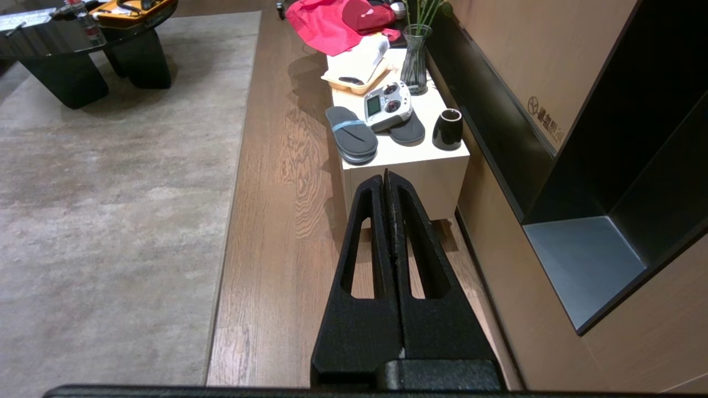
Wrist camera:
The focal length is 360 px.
Q1. What's farther from the viewpoint: point (x=539, y=292) or point (x=305, y=174)? Reply in plain English.
A1. Between point (x=539, y=292) and point (x=305, y=174), the one lying at greater depth is point (x=305, y=174).

Q2. Find the depth of point (x=119, y=236). Reply in plain English.
A2. From the viewpoint of this photo, point (x=119, y=236) is 1.38 m away.

Q3. Compute the depth of point (x=182, y=375) in camera coordinates. Reply in plain English.
A3. The distance from the camera to point (x=182, y=375) is 1.03 m.

